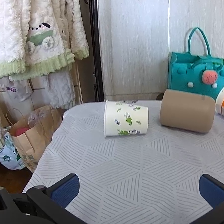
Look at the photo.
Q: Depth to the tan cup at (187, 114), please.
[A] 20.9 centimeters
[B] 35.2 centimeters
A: B
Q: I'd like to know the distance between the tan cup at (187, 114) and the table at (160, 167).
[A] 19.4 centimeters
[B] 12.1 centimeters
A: B
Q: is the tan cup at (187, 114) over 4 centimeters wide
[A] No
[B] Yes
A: B
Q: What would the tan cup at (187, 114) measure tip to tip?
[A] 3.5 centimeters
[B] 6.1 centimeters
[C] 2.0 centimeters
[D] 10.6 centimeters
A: D
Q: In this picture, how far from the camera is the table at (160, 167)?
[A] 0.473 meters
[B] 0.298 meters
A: B
